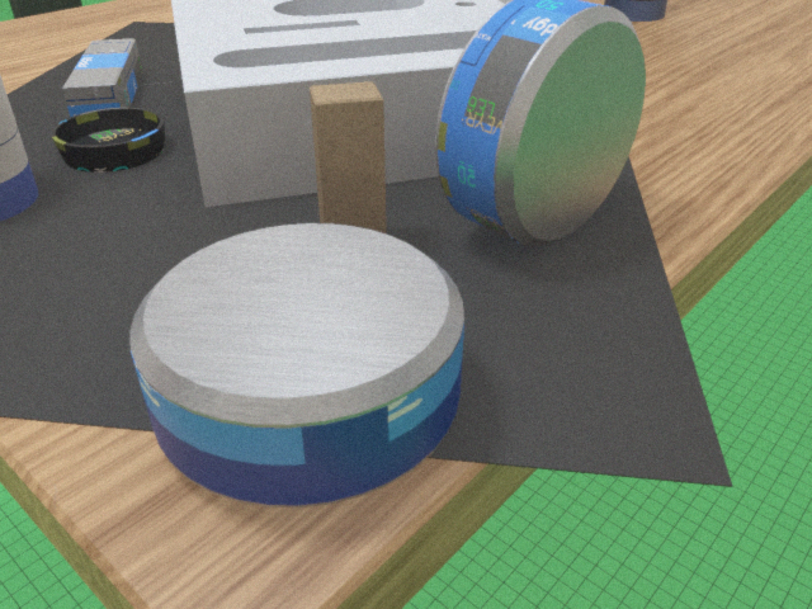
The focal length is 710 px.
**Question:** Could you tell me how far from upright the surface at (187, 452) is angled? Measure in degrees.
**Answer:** 0

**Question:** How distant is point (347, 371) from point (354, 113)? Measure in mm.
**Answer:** 111

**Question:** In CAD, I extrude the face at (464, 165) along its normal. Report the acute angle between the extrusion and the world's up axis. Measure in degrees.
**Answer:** 85

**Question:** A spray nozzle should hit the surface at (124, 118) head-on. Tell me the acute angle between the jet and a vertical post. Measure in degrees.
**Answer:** 81

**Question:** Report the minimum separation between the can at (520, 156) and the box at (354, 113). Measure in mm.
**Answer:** 18

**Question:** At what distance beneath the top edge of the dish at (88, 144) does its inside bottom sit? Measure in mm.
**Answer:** 10

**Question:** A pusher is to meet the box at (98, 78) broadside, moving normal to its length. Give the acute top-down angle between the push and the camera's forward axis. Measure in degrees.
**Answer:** 79

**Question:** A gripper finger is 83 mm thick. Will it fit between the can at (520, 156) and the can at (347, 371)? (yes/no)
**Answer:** No

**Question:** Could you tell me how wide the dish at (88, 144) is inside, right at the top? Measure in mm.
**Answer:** 47

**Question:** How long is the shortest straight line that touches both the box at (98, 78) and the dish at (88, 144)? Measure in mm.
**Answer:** 12

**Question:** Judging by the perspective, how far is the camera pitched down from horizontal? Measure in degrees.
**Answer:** 35

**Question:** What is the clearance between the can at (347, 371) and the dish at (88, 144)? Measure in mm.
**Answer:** 140

